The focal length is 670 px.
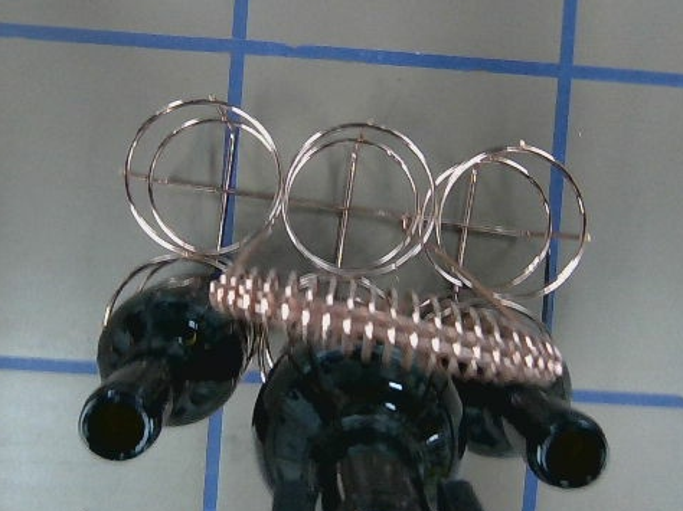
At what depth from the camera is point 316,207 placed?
18.95 inches

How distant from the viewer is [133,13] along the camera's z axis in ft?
1.55

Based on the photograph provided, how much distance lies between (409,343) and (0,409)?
0.40m

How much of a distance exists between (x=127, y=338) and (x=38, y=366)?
0.21 meters

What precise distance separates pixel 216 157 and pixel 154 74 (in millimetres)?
73

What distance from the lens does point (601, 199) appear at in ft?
1.62

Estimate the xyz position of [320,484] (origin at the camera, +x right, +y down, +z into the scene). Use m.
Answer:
(-0.005, 0.056, 0.162)

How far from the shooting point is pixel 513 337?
0.681ft

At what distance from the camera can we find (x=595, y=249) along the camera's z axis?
49.5cm

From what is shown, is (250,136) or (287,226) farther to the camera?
(250,136)

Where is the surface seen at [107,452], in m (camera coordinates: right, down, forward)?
(-0.081, 0.069, 0.228)

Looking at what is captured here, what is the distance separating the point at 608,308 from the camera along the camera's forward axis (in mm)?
497

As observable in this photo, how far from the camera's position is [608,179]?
1.619ft

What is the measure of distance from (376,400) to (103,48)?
1.253 feet

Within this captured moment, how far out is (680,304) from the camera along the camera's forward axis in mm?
500

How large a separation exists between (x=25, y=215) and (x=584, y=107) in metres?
0.41

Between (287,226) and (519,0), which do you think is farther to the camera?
(519,0)

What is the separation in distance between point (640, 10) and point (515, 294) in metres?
0.23

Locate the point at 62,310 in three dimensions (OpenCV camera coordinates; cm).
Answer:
(-20.1, 4.0, 47.6)

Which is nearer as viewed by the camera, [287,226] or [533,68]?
[287,226]

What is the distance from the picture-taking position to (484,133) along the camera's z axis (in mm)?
488
